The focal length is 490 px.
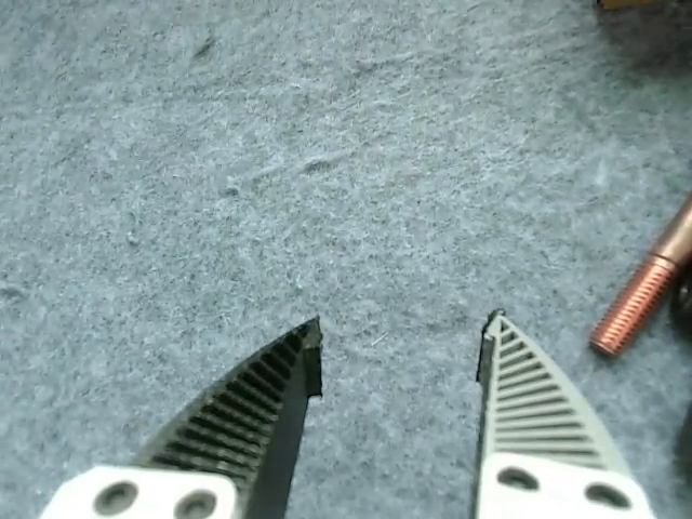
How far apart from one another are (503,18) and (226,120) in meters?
0.110

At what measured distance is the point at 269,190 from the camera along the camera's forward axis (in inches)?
7.19

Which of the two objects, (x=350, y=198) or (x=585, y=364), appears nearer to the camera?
(x=585, y=364)

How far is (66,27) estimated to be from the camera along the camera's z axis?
0.242 m

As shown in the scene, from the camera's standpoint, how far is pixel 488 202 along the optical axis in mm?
157

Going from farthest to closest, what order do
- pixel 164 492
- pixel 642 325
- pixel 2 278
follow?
pixel 2 278 → pixel 642 325 → pixel 164 492

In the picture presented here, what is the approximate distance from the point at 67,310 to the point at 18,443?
5.3 centimetres

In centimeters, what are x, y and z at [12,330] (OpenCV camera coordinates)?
(-13.8, 2.9, 20.2)

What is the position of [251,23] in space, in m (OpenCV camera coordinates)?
(-0.040, -0.100, 0.206)

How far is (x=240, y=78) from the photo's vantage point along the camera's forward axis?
0.658 ft

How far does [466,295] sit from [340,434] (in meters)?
0.058

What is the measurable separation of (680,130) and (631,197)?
0.026m

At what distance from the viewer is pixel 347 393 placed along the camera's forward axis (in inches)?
6.08

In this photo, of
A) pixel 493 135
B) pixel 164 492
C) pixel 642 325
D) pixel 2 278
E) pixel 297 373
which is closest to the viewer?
pixel 164 492

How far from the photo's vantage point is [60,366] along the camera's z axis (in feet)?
0.624

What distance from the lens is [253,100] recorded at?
0.642ft

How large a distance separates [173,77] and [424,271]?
14.1cm

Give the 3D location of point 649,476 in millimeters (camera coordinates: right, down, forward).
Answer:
(79, 56, 127)

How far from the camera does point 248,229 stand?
181 mm

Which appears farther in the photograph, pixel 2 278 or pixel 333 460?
pixel 2 278

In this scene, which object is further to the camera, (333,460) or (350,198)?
(350,198)

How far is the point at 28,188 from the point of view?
221 mm

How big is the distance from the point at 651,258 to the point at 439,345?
6.3 cm
